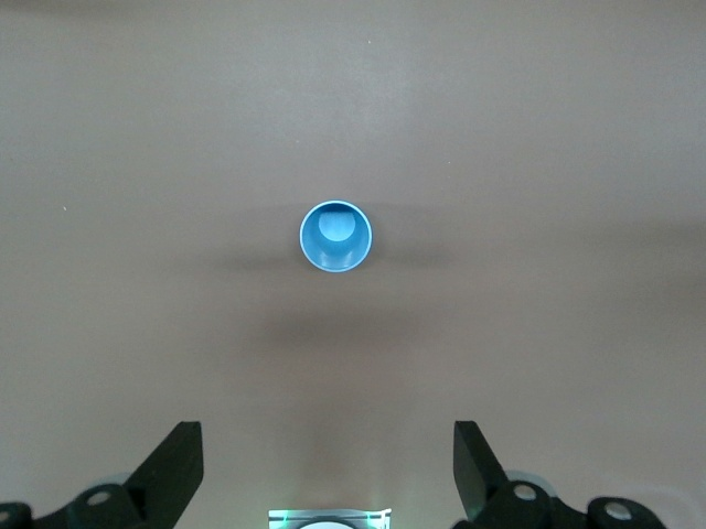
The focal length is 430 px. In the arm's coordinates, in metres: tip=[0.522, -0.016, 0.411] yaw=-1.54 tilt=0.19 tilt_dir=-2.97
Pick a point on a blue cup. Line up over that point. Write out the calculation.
Blue cup: at (337, 231)
Spot straight below the gripper: (338, 230)
Error right in the image ≈ -0.003 m
Error up in the image ≈ -0.002 m
Image right, in the arm's axes = (cos(yaw), sin(yaw)) = (cos(-1.54), sin(-1.54)) = (0.031, -1.000)
Image up, in the arm's axes = (-sin(yaw), cos(yaw)) = (1.000, 0.031)
Move = error right * image right + error up * image up = -0.003 * (0.031, -1.000) + (-0.002) * (1.000, 0.031) = (-0.002, 0.003) m
Goal = tip + move = (0.522, -0.016) + (-0.002, 0.003) = (0.520, -0.013) m
Length of the move = sqrt((-0.002)^2 + 0.003^2) = 0.004 m
Lined up already (within 0.02 m)? 0.004 < 0.02, so yes
